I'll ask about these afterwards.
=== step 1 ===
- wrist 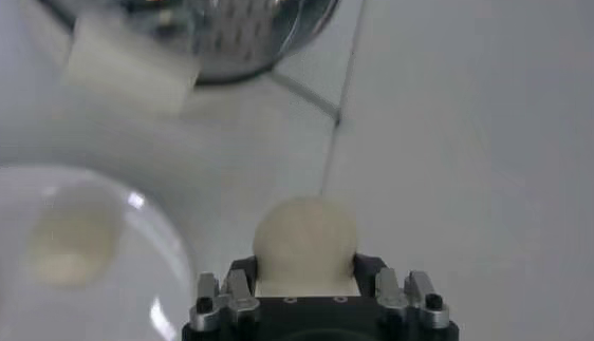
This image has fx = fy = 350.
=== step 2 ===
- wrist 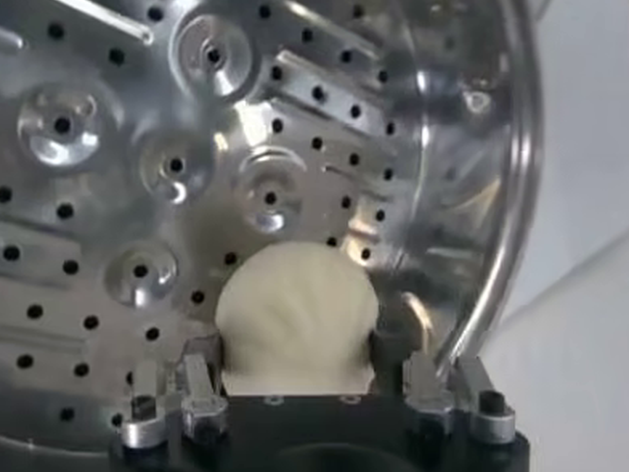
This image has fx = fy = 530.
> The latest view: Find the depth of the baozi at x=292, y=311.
0.233 metres
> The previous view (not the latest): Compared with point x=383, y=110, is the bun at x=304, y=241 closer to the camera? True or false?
true
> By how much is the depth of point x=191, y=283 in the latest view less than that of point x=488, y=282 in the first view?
0.470 metres
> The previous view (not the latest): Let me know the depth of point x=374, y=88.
0.624 metres
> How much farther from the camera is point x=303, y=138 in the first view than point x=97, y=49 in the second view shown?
0.361 metres
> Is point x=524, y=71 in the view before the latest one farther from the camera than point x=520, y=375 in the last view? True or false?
true
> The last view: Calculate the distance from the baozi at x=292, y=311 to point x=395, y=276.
0.088 metres
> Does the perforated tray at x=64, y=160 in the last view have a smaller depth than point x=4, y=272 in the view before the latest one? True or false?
true
